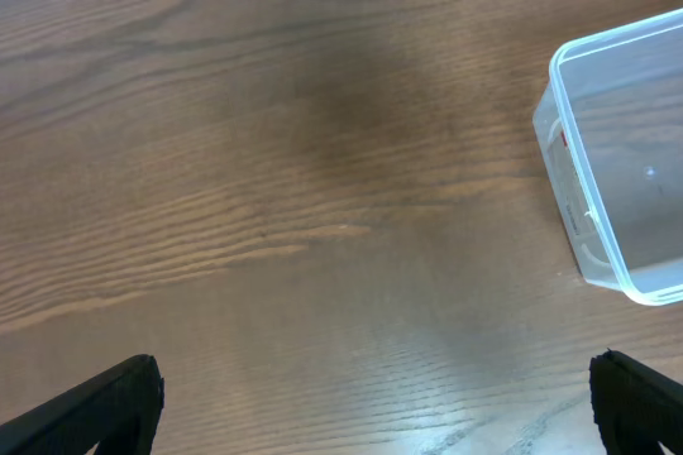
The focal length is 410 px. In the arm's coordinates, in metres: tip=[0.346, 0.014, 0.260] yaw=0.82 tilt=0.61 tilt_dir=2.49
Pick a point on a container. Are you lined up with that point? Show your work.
Container: at (663, 120)
Where the gripper would land if lowered vertically: (409, 313)
Offset right in the image ≈ 0.229 m
Offset up in the image ≈ 0.172 m
Image right, in the arm's axes = (cos(yaw), sin(yaw)) = (cos(0.82), sin(0.82)) = (0.682, 0.731)
Image up, in the arm's axes = (-sin(yaw), cos(yaw)) = (-0.731, 0.682)
Move = offset right × image right + offset up × image up = 0.229 × (0.682, 0.731) + 0.172 × (-0.731, 0.682) = (0.030, 0.285) m
New position = tip + move = (0.346, 0.014) + (0.030, 0.285) = (0.376, 0.299) m
Distance to move = √(0.030² + 0.285²) = 0.287 m
Lined up (within 0.02 m)? 0.287 ≥ 0.02, so no
